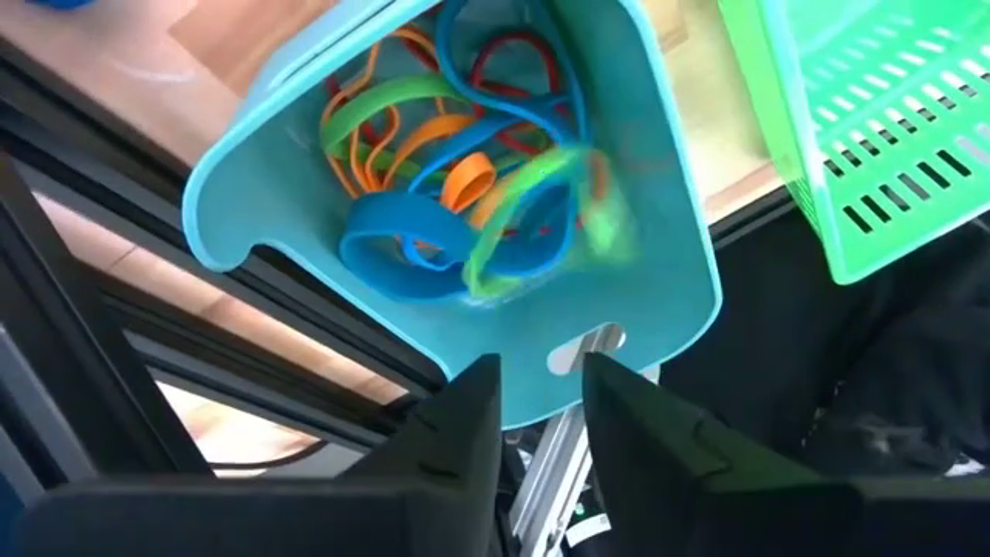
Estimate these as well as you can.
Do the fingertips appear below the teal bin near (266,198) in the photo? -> Yes.
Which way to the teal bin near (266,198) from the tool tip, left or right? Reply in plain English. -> That's left.
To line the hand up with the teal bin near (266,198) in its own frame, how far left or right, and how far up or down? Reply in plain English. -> The gripper should go 0.072 m to the left and 0.031 m up.
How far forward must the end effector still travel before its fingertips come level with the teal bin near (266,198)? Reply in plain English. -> 0.036 m along the approach axis.
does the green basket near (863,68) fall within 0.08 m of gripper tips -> no
